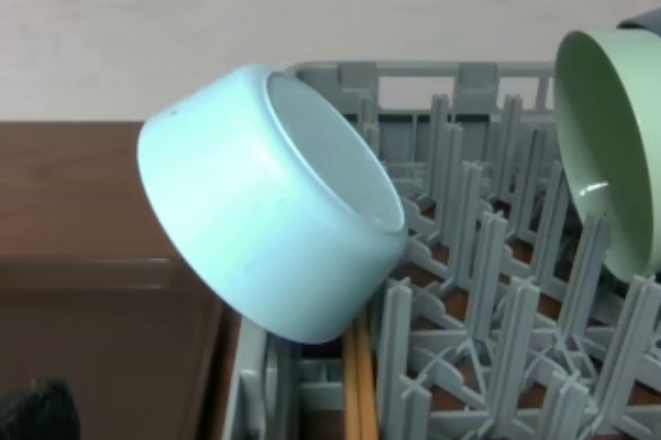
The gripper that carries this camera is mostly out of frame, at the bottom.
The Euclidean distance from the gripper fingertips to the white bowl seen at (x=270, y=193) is 11.4 centimeters.
